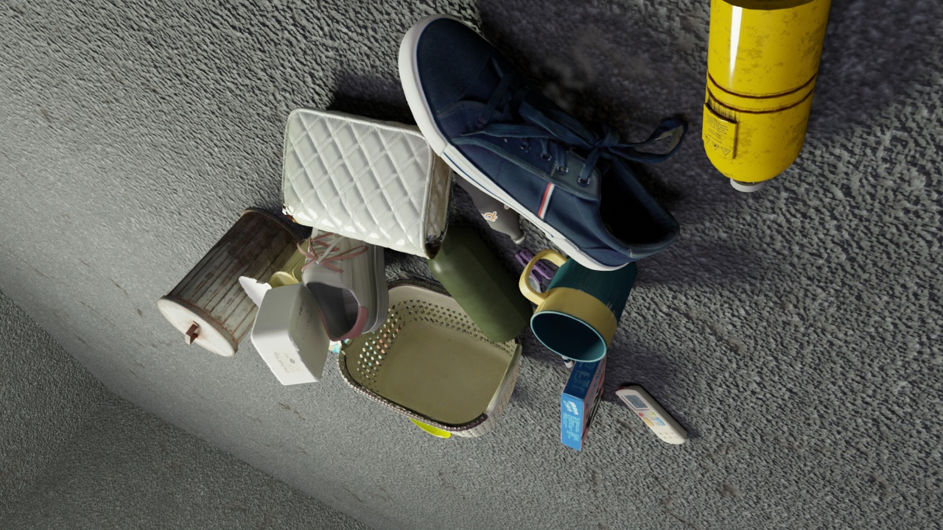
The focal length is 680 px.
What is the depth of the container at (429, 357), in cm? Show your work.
Edge pixels: (345, 342), (495, 425)
Physical size ≈ 24.0 cm
Apparent size = √((495 − 345)² + (425 − 342)²) = 171 px
Depth = focal length × physical size / apparent size = 680 × 24.0 / 171 = 95.4 cm
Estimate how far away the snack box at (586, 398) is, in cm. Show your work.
Edge pixels: (605, 357), (571, 447)
Physical size ≈ 13.0 cm
Apparent size = √((605 − 571)² + (447 − 357)²) = 96 px
Depth = focal length × physical size / apparent size = 680 × 13.0 / 96 = 92.1 cm
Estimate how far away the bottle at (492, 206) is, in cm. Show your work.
Edge pixels: (454, 174), (525, 239)
Physical size ≈ 10.2 cm
Apparent size = √((525 − 454)² + (239 − 174)²) = 96 px
Depth = focal length × physical size / apparent size = 680 × 10.2 / 96 = 72.2 cm
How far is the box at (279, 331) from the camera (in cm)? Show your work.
Edge pixels: (266, 282), (286, 385)
Physical size ≈ 13.9 cm
Apparent size = √((286 − 266)² + (385 − 282)²) = 105 px
Depth = focal length × physical size / apparent size = 680 × 13.9 / 105 = 90.0 cm
